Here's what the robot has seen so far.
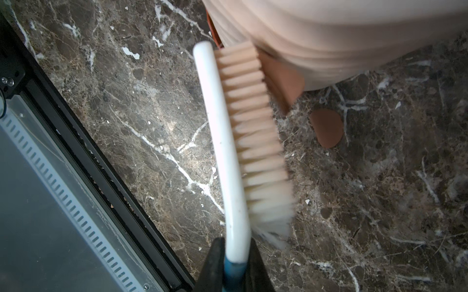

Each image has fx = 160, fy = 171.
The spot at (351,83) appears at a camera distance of 20 centimetres.
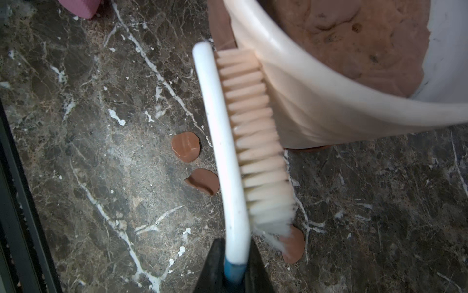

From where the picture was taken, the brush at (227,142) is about 6 centimetres away.
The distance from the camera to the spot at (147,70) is 24 centimetres.
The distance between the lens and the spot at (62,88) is 23 centimetres.
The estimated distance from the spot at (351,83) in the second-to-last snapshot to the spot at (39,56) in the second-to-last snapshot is 46 centimetres.
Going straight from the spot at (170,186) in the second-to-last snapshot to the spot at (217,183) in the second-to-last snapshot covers 8 centimetres.
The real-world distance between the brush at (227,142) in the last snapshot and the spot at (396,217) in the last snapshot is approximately 31 centimetres.
